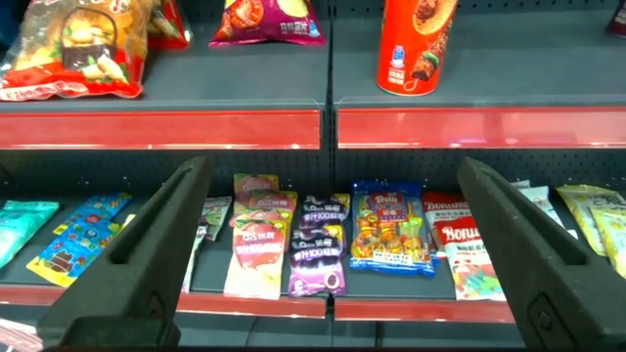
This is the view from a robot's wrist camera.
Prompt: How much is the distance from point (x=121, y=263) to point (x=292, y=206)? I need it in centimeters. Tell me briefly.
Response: Point (x=121, y=263) and point (x=292, y=206) are 67.0 cm apart.

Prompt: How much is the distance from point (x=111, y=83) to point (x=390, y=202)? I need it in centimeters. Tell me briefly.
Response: Point (x=111, y=83) and point (x=390, y=202) are 56.6 cm apart.

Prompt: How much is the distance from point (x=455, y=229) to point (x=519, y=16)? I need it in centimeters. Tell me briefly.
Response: Point (x=455, y=229) and point (x=519, y=16) are 39.4 cm apart.

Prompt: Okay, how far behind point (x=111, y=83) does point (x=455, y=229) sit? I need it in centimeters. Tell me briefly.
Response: The front-to-back separation from point (x=111, y=83) back to point (x=455, y=229) is 30.3 cm.

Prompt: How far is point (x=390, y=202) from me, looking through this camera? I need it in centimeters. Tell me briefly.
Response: The camera sees point (x=390, y=202) at a depth of 71.9 cm.

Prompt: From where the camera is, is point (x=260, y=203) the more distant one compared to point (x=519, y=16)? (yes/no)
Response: Yes.

